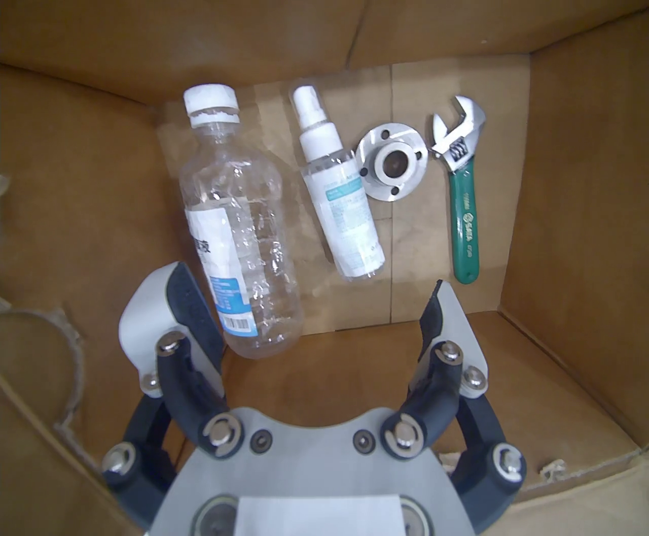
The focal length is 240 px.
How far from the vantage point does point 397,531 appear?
0.145 ft

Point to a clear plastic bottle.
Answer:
(237, 245)

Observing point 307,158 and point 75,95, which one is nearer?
point 75,95

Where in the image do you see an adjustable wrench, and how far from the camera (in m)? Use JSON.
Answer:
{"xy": [465, 202], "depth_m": 0.195}

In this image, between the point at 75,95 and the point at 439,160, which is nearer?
the point at 75,95

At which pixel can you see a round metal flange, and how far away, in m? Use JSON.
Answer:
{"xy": [390, 162], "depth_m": 0.176}

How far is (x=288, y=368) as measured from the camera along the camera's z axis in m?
0.227

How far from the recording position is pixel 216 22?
0.087 m

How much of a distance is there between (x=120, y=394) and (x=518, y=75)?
33.2 cm

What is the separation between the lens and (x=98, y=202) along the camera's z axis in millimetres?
123

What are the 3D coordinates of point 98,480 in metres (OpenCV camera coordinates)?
(-0.093, 0.090, 0.092)

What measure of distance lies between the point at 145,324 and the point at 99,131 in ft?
0.403

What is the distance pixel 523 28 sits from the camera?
4.51 inches

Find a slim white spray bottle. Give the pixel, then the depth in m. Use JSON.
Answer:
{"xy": [339, 202], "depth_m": 0.168}

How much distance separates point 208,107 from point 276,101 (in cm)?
6.1

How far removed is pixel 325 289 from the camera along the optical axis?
235 millimetres

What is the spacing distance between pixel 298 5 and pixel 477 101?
6.32 inches

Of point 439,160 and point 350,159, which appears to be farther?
point 439,160

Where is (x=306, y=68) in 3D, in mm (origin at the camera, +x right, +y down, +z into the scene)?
(-6, -129, 151)

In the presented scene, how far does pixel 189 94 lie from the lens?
0.129 metres

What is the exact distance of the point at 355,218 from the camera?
17.4 cm
